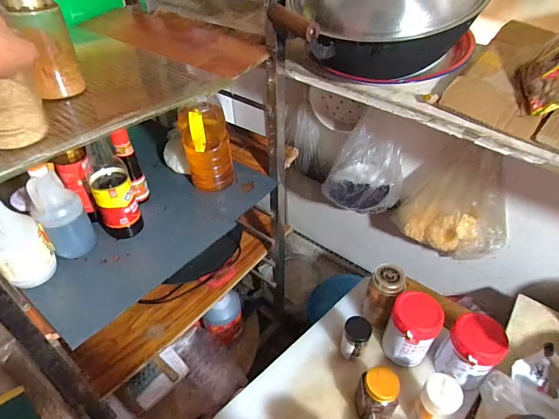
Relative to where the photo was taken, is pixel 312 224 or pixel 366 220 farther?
pixel 312 224

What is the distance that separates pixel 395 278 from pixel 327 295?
58.6 cm

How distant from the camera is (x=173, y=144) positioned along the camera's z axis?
95.0 cm

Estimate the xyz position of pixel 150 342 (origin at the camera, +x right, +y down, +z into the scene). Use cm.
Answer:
(-33.9, 35.0, 96.2)

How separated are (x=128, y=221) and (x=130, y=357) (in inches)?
15.30

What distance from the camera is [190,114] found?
0.785 metres

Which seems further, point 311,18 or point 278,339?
point 278,339

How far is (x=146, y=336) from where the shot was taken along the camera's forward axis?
97.2 centimetres

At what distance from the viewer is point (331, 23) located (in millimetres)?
629

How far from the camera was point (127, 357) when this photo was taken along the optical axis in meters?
0.926

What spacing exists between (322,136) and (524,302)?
2.330 feet

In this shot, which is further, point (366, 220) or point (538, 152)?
point (366, 220)

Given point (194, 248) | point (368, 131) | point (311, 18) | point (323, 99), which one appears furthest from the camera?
point (323, 99)

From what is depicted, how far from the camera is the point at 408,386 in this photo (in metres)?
0.764

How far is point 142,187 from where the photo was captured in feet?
2.839

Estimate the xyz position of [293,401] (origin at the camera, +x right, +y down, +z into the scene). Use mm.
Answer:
(28, 381, 716)

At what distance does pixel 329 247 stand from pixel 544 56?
103.9 centimetres

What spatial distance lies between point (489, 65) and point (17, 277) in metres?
0.959

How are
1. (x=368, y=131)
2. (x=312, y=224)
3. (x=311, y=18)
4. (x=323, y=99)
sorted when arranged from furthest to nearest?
(x=312, y=224) > (x=323, y=99) > (x=368, y=131) > (x=311, y=18)

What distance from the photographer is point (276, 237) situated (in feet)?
3.601

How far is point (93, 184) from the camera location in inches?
28.64

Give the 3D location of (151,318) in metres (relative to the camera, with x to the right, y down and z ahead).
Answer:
(-0.359, 0.306, 1.028)

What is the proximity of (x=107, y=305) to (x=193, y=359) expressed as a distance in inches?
23.43
